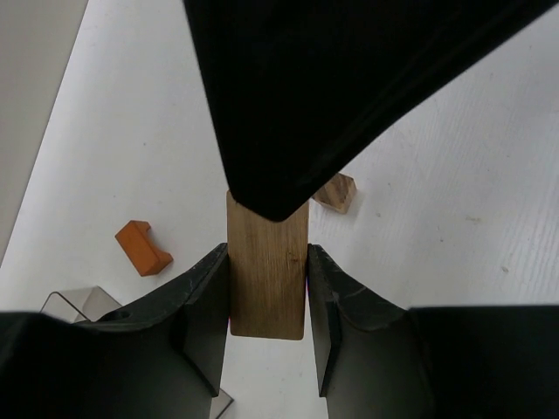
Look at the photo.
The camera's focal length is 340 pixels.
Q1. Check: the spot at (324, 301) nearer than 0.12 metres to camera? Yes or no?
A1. Yes

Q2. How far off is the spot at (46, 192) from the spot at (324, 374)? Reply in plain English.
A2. It's about 0.496 metres.

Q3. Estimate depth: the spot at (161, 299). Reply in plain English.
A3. Its depth is about 0.086 metres.

